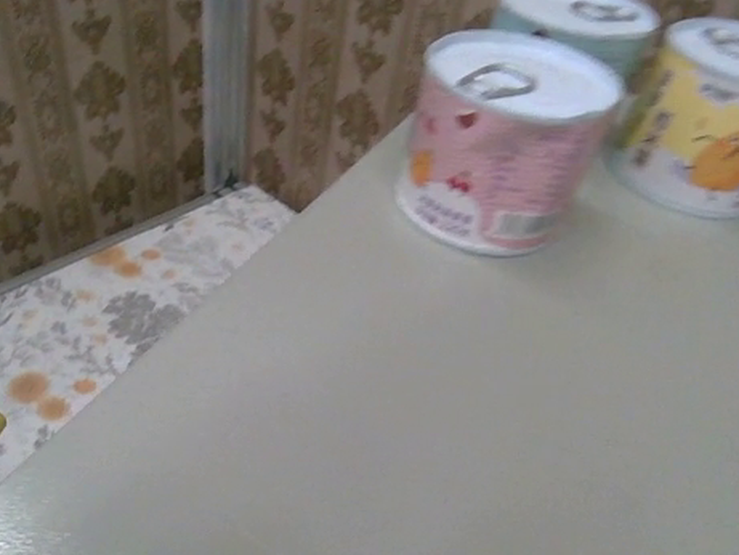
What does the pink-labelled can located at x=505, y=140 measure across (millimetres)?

Best guess: 71 mm.

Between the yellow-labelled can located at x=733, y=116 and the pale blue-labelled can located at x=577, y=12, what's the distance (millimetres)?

Around 88 mm.

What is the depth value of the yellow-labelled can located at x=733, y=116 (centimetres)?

26.3 cm, roughly.

